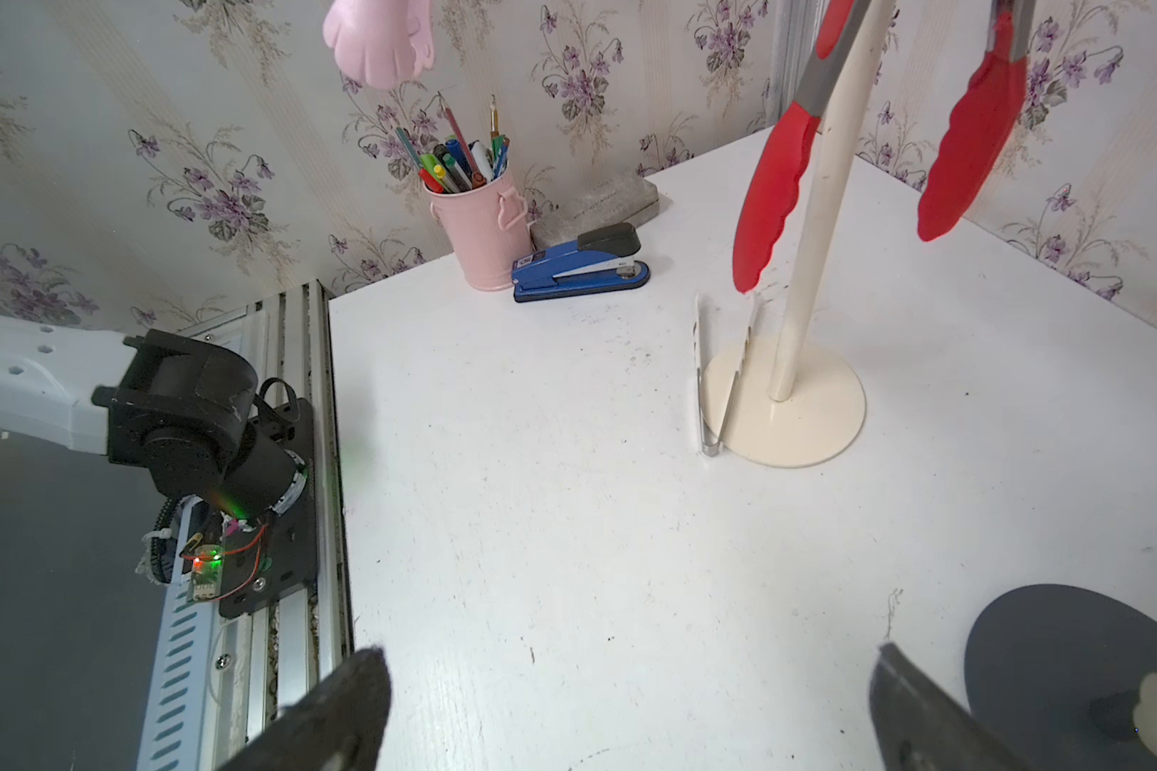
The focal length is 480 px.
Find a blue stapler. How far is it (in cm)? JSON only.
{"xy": [555, 273], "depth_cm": 53.3}
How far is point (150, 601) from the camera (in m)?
0.387
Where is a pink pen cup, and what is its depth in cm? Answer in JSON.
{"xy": [480, 216], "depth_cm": 50.3}
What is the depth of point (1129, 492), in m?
0.342
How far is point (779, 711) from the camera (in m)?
0.291
